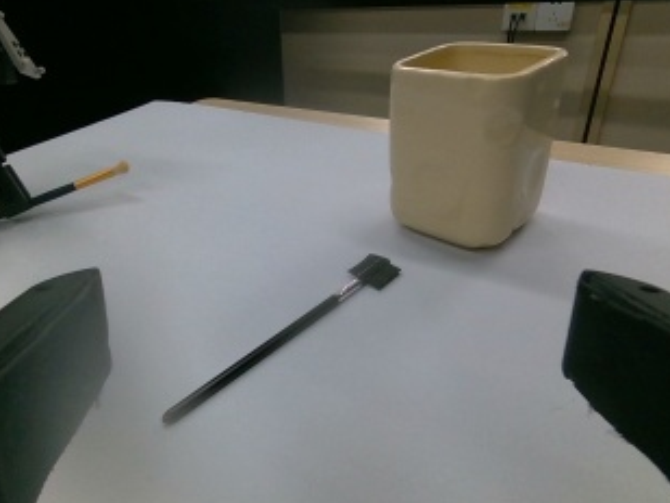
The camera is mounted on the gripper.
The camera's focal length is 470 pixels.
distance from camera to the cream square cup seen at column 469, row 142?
0.270 metres or so.

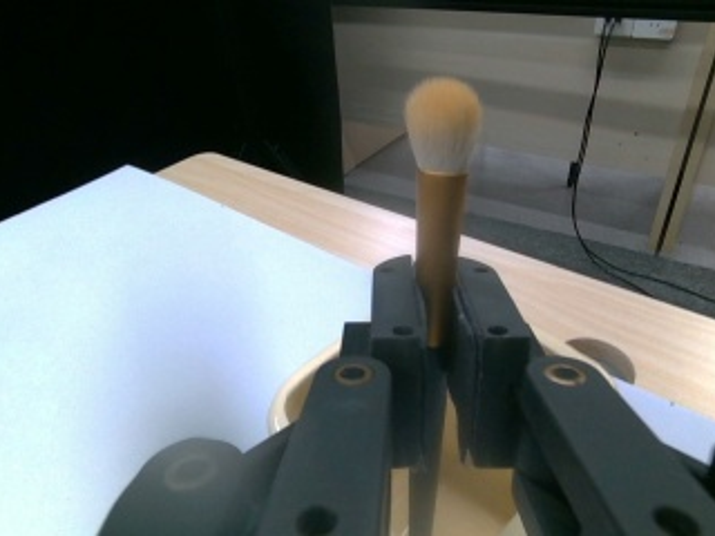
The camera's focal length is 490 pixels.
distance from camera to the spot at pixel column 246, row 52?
1.396 metres or so.

